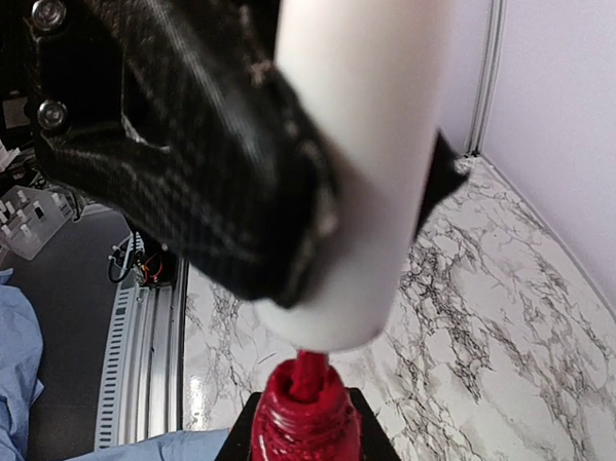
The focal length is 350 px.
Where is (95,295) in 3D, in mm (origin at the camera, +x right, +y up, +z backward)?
(-385, -118, -557)

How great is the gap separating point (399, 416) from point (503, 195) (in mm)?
547

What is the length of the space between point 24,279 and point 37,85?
0.781m

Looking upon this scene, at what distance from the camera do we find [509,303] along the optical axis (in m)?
0.504

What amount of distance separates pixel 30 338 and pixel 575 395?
86.0 cm

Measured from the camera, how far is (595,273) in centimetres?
52.0

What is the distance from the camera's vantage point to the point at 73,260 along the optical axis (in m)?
0.624

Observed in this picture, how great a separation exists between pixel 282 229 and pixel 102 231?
2.594 ft

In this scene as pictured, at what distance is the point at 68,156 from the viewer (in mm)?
53

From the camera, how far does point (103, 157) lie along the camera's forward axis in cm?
4.6

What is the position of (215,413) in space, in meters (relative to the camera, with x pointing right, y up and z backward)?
(-0.119, -0.237, -0.408)

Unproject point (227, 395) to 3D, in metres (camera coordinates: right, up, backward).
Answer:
(-0.105, -0.219, -0.426)

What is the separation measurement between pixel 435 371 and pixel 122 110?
480 millimetres

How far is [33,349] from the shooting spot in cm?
44.1

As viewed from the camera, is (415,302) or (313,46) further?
(415,302)

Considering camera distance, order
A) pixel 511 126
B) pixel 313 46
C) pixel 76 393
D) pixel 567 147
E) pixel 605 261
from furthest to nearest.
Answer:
1. pixel 511 126
2. pixel 567 147
3. pixel 605 261
4. pixel 76 393
5. pixel 313 46

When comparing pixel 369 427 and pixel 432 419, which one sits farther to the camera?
pixel 432 419

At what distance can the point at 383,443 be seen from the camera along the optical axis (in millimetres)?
65

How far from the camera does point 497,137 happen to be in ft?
2.578

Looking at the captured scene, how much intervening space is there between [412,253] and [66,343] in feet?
2.030

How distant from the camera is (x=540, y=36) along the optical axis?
548mm

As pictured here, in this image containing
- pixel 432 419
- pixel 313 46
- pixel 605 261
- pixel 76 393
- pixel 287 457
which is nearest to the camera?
pixel 313 46
